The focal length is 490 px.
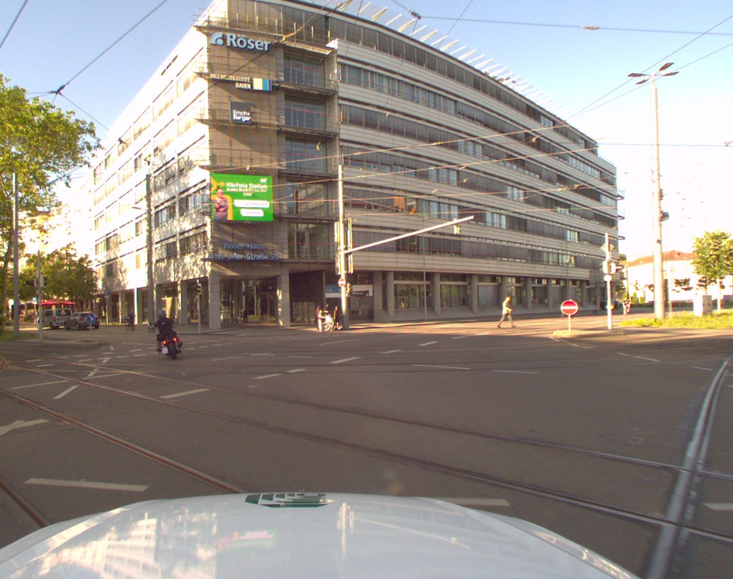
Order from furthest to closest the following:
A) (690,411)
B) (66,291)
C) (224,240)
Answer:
1. (66,291)
2. (224,240)
3. (690,411)

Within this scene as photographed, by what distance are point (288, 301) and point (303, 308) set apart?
5.26 metres

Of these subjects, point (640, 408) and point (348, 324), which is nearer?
point (640, 408)

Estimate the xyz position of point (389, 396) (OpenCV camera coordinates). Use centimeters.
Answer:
(30, 164, 779)

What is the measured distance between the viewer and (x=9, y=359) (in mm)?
13934

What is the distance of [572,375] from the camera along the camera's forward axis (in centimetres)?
1027

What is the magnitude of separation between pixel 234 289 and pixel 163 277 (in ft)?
21.5

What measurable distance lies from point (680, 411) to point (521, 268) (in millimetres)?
51297

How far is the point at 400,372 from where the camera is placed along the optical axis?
1071 cm

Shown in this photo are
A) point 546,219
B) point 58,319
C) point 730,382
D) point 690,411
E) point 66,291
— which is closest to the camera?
point 690,411

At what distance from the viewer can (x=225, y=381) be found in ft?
31.2

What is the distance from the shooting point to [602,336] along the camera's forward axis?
21.3 metres

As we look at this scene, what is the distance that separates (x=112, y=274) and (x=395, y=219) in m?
34.7

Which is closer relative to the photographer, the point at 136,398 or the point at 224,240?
the point at 136,398

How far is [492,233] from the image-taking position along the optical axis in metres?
52.2

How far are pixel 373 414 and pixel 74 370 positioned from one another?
8.45 metres

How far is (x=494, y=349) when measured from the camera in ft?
51.9

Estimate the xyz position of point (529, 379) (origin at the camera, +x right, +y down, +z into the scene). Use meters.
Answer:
(2.87, 1.63, 9.66)

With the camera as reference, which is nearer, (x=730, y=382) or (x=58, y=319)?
(x=730, y=382)

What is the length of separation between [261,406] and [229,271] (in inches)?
1154

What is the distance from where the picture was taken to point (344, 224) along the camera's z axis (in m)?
35.6

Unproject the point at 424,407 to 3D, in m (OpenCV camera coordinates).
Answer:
(0.74, 1.62, 7.06)

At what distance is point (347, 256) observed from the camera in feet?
118
